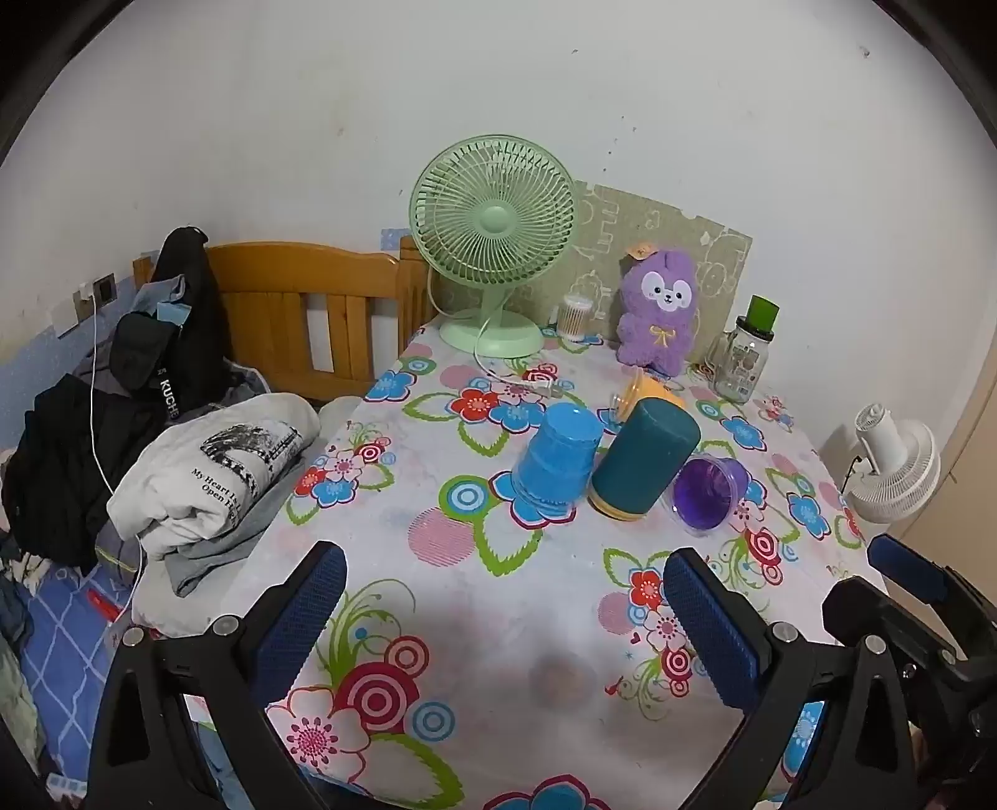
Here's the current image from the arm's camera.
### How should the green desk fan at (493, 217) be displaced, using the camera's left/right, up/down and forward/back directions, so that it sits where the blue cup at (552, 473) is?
0.05 m to the right / 0.29 m down / 0.08 m back.

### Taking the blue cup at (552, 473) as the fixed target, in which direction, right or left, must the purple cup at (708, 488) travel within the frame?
Left.

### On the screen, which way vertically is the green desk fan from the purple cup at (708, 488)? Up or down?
Up.

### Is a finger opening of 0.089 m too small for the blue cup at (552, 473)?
No.

